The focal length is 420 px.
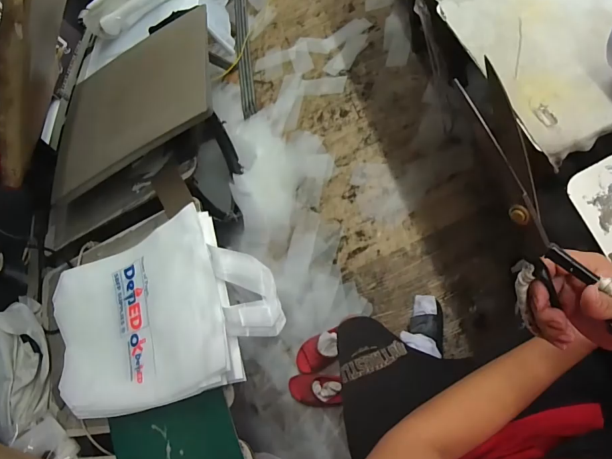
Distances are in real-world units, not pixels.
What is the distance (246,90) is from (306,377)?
1.416 metres

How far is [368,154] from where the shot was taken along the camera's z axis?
159.2cm

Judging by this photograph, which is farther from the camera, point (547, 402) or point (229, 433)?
point (229, 433)

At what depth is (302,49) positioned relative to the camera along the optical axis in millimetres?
2004

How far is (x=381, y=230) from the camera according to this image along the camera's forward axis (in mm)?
1456

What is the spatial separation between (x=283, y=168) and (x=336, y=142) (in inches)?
9.93

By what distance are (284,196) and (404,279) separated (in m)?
0.596

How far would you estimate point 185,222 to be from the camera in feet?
2.316

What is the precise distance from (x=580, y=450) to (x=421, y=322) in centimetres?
80.4

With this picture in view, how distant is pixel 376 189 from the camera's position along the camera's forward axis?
1517mm

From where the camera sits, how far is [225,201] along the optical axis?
161.5 centimetres

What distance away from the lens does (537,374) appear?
14.24 inches

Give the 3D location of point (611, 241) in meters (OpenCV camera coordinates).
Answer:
(0.377, 0.030, 0.421)

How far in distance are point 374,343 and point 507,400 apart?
398 mm

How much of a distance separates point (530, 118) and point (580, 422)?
44.9cm

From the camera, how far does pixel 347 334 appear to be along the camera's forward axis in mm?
795

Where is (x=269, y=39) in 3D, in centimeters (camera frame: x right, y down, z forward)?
(-24.3, -103.2, 215.0)

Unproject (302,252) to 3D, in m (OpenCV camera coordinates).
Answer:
(-0.014, 0.086, 1.546)

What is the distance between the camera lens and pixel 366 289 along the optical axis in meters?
1.384
